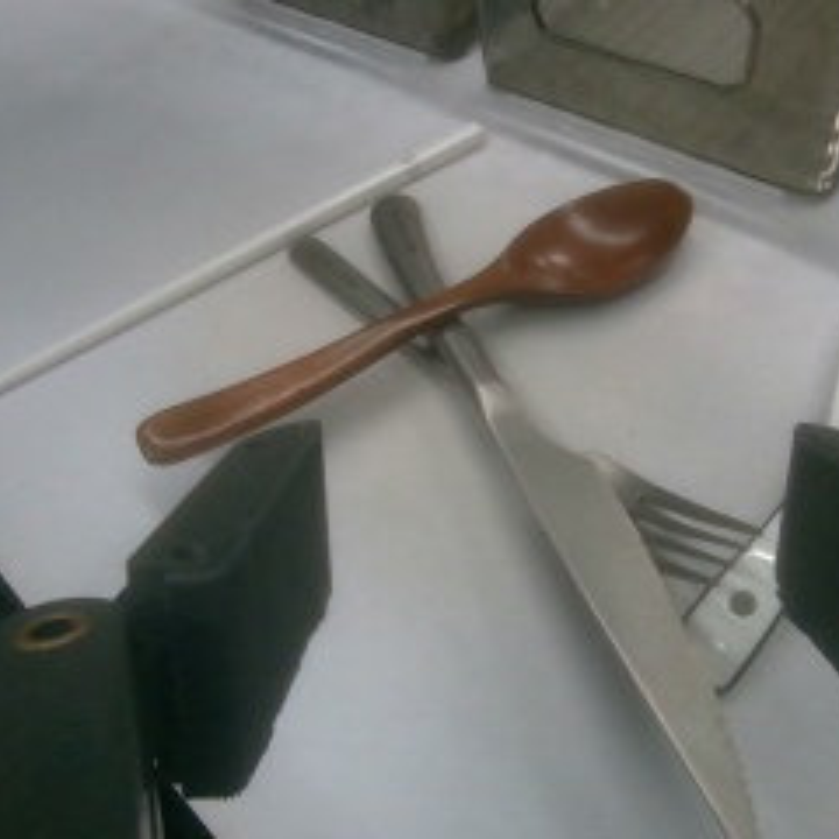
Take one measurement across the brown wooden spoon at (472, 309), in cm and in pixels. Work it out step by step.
True size ≈ 17.6 cm
Opposite edges: (164, 463), (689, 201)
Apparent size = √((689 − 164)² + (463 − 201)²) = 587 px
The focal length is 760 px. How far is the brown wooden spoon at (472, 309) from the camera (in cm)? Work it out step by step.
Depth = focal length × true size ÷ apparent size = 760 × 17.6 ÷ 587 = 22.8 cm
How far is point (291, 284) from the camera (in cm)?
26.5
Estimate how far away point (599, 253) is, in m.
0.23
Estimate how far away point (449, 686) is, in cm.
18.1
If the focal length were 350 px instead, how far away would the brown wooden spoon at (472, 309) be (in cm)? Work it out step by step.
Depth = focal length × true size ÷ apparent size = 350 × 17.6 ÷ 587 = 10.5 cm
